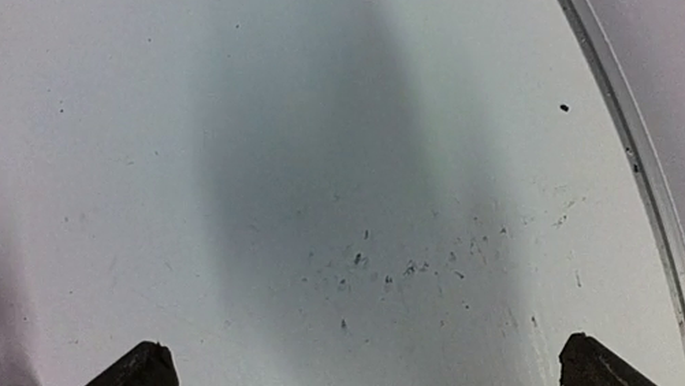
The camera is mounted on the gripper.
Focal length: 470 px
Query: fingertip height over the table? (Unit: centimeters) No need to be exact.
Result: The fingertips are 13 cm off the table.
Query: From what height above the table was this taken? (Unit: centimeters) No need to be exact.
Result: The camera is 23 cm above the table.
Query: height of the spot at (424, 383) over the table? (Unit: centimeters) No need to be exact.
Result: The spot at (424, 383) is 0 cm above the table.
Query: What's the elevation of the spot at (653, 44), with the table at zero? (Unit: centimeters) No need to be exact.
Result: Relative to the table, the height of the spot at (653, 44) is 3 cm.
